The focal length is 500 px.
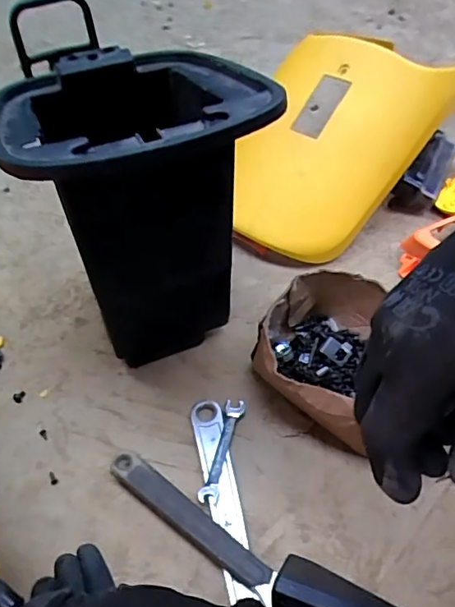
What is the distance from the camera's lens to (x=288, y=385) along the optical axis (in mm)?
551

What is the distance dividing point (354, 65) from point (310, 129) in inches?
14.60

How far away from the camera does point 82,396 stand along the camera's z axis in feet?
2.121

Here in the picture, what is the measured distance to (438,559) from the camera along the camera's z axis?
0.508 meters

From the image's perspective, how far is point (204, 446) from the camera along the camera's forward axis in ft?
1.941

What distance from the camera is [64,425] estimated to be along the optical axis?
623 millimetres

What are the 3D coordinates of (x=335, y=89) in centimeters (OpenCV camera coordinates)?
(21.8, -43.1, 103.8)

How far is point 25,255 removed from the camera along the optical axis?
83.2cm

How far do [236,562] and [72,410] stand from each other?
0.917ft

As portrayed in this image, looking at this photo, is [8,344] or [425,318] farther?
[8,344]

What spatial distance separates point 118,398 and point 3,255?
36.4cm

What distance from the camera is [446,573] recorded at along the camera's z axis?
500mm

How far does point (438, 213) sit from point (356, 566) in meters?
0.583

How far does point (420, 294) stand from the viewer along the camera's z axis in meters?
0.222

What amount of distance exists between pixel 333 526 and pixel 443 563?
0.110m

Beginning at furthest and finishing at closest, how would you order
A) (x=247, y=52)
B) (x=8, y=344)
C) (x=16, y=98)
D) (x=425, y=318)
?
(x=247, y=52) → (x=8, y=344) → (x=16, y=98) → (x=425, y=318)

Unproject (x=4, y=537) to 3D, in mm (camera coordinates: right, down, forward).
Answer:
(-234, 246, 516)

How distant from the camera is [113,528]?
0.531m

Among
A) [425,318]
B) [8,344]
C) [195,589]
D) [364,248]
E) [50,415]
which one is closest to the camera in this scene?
[425,318]

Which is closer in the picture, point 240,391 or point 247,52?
point 240,391

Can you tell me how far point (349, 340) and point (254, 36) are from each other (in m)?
1.034

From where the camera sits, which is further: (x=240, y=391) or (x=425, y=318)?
(x=240, y=391)

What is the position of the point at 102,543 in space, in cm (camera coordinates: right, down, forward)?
(-13.2, 25.2, 51.9)
